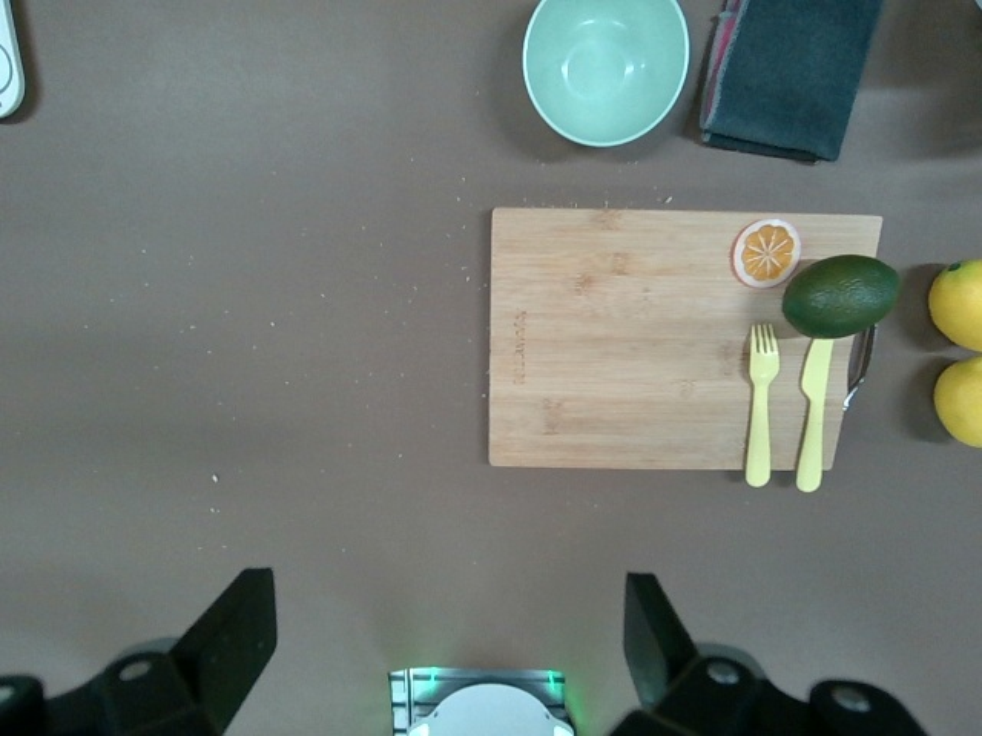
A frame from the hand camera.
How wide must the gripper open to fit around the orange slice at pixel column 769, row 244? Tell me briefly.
I'd put it at 2.2 inches.
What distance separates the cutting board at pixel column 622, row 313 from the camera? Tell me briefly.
20.4 inches, roughly.
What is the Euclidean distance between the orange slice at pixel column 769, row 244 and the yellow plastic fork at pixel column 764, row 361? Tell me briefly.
About 3.9 inches, straight-line.
